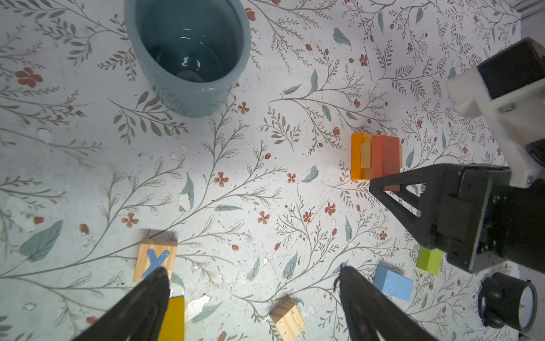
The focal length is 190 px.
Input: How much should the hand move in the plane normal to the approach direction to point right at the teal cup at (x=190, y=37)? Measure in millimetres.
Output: It's 58 mm left and 110 mm up in the gripper's frame.
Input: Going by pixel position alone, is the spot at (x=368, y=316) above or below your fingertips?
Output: In the picture, the spot at (x=368, y=316) is below the fingertips.
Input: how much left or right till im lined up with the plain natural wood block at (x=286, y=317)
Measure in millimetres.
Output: Around 34 mm right.
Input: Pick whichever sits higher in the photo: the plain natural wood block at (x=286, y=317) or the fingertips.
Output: The fingertips are higher in the photo.
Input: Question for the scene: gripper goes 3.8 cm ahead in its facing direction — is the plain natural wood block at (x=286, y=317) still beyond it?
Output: yes
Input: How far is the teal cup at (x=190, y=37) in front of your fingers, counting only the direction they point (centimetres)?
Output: About 14.9 cm.
